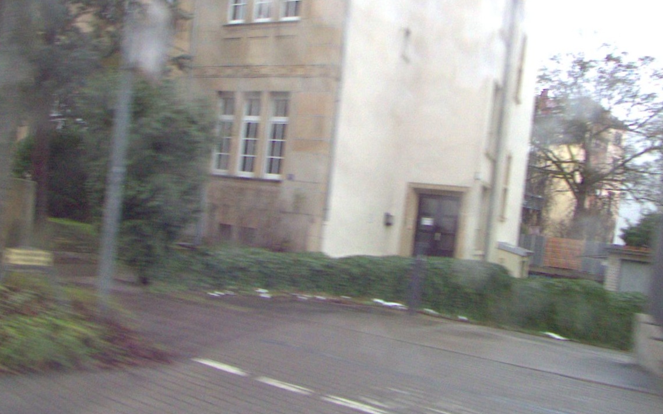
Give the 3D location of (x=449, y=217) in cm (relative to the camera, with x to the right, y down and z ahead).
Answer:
(394, 34, 1949)

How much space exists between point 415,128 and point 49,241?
1255 centimetres

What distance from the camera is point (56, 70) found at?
9.83 metres

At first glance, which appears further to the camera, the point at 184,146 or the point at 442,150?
the point at 442,150

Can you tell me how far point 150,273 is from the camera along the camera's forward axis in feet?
28.8

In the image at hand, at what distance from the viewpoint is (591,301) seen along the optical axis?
54.5ft

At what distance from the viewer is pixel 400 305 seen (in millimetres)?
11938

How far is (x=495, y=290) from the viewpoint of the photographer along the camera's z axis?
46.3ft

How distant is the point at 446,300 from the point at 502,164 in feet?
30.7

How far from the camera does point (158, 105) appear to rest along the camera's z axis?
8437 millimetres

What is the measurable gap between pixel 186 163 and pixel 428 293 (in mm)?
6343

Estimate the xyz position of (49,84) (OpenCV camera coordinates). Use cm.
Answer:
(-466, -194, 946)

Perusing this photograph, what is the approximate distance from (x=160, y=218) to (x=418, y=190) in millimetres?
12359

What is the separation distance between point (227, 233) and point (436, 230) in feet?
28.3

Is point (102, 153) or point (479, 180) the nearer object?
point (102, 153)

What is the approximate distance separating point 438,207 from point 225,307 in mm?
12872

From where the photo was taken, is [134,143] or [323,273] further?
[323,273]

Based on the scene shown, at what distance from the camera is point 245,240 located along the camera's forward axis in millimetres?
13839

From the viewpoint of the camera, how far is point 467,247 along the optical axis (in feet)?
61.5

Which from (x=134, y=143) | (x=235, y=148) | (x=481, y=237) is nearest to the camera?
(x=134, y=143)

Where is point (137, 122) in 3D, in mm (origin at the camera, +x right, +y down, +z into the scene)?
(-2894, -1202, 8558)

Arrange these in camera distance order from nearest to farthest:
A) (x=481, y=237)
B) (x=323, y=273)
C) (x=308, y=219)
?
(x=323, y=273) → (x=308, y=219) → (x=481, y=237)

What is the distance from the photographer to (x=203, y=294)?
8841 millimetres
